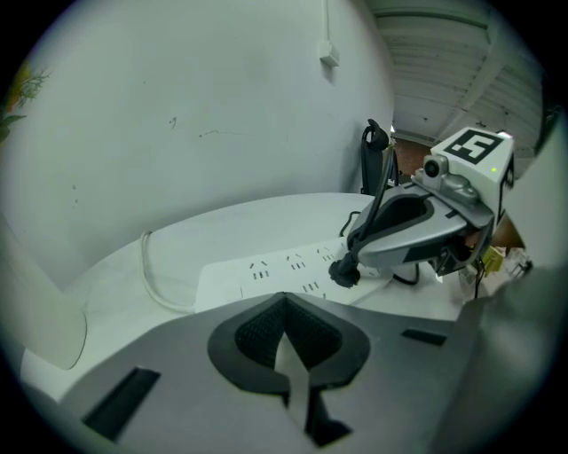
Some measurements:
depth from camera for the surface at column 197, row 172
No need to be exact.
0.26 m
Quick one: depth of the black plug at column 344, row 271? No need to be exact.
0.13 m
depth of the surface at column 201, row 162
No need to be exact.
0.26 m
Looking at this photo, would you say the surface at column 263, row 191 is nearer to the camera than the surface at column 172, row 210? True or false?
False
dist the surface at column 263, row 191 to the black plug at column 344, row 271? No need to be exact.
0.36 m
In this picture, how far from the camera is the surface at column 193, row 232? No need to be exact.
0.23 m
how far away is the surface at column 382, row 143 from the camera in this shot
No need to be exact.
0.67 m
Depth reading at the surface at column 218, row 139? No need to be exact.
0.26 m
